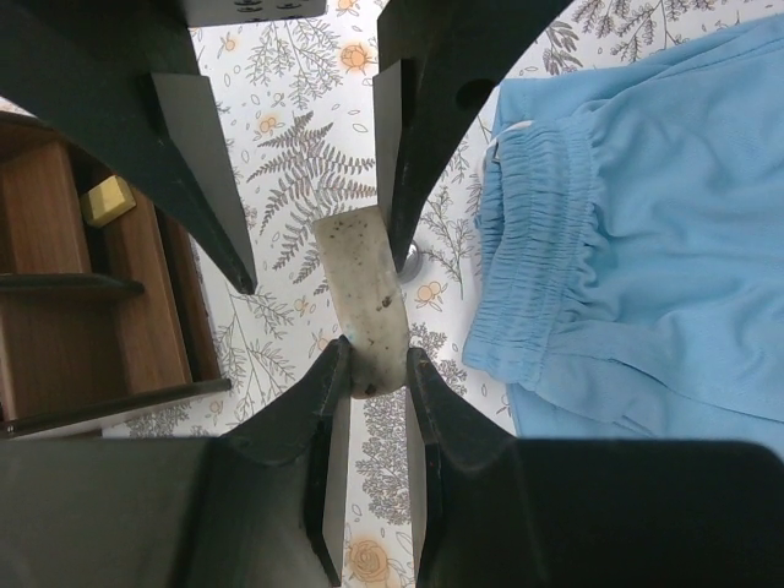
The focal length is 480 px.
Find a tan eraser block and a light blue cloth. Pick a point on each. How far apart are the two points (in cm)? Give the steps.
Tan eraser block: at (110, 199), depth ≈ 32.2 cm
Light blue cloth: at (630, 319), depth ≈ 26.1 cm
Gap in the image plane ≈ 32.9 cm
Depth gap = 32.2 − 26.1 = 6.1 cm
Distance = √(gap in the image plane² + depth gap²) = √(32.9² + 6.1²) = 33.5 cm
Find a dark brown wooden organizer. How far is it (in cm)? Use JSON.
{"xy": [104, 325], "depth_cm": 31.8}
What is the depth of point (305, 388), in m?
0.10
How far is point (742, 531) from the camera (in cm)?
3.0
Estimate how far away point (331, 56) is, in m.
0.36
